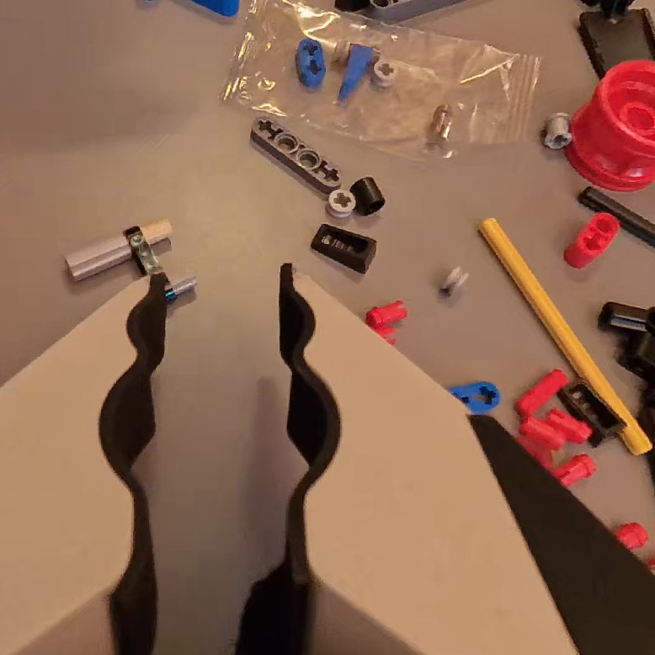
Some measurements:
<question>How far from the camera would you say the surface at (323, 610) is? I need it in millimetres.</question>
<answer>71 mm</answer>
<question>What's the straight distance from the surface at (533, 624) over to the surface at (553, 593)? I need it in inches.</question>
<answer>0.2 in</answer>
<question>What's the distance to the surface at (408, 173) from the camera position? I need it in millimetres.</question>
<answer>202 mm</answer>
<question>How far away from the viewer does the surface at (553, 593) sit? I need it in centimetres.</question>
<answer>7.4 cm</answer>
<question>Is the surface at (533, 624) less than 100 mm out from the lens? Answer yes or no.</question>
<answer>yes</answer>
